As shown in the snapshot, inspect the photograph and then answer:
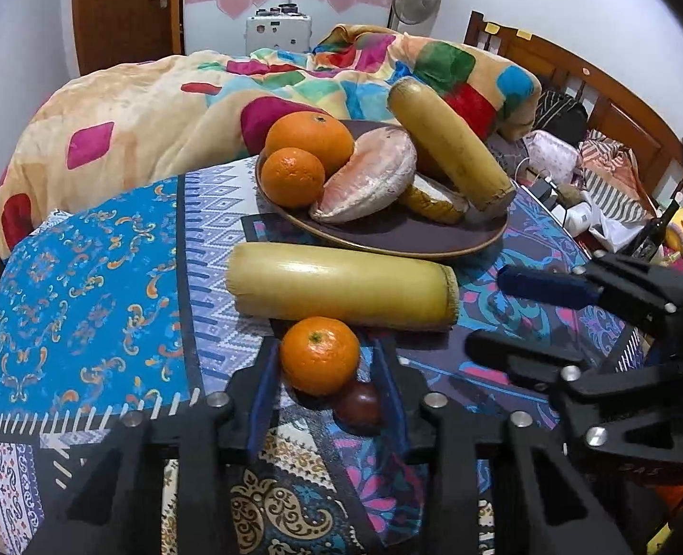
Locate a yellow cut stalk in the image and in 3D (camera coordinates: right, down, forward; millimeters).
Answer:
(452, 144), at (71, -84, 163)

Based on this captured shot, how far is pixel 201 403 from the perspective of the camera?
0.072 m

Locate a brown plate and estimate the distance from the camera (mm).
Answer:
[403, 242], 172 mm

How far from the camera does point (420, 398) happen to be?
8.1 cm

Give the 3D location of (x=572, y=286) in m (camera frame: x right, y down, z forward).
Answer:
(0.116, 0.005, 0.113)

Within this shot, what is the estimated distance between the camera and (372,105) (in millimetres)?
478

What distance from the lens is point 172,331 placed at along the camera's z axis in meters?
0.131

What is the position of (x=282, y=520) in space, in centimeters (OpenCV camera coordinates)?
(-2.2, 9.6, 8.4)

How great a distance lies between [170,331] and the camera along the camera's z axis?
0.428ft

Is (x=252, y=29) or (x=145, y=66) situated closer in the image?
(x=145, y=66)

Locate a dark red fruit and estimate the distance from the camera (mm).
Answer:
[358,408], 107 mm

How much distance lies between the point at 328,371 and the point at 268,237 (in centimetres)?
10.1

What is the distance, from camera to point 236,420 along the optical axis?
71 mm

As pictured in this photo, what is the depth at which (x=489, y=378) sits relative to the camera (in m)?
0.131

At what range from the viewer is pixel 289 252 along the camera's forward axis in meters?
0.132

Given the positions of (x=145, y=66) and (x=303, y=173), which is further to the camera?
(x=145, y=66)

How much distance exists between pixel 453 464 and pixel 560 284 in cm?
11.3

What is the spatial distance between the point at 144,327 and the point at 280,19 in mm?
1695

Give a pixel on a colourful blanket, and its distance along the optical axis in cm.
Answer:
[183, 104], 36.5 cm

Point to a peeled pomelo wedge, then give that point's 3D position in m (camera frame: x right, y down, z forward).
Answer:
(365, 179), at (0.014, -0.057, 0.164)

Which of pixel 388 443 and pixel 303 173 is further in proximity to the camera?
pixel 303 173

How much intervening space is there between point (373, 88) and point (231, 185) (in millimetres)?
459

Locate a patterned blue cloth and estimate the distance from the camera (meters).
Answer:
(89, 296), 0.133 meters
